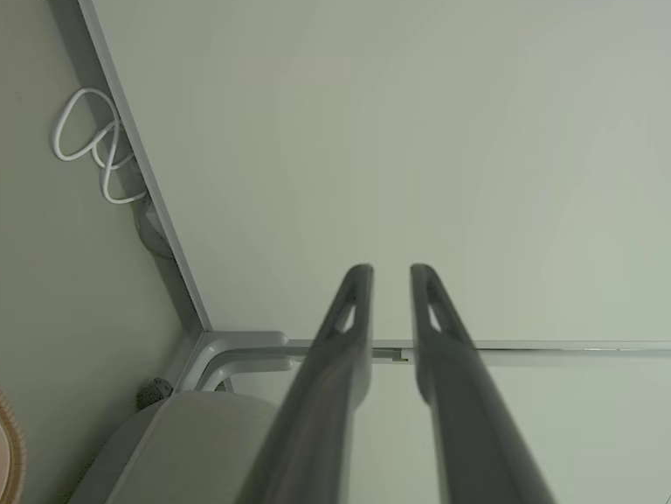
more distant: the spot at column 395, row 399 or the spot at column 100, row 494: the spot at column 395, row 399
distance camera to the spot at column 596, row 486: 43.2 inches
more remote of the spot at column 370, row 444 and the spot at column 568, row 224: the spot at column 370, row 444
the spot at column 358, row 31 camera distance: 23.4 inches
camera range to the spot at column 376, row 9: 22.6 inches
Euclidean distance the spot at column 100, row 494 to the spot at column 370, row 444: 26.9 inches
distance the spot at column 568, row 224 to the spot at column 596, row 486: 34.6 inches
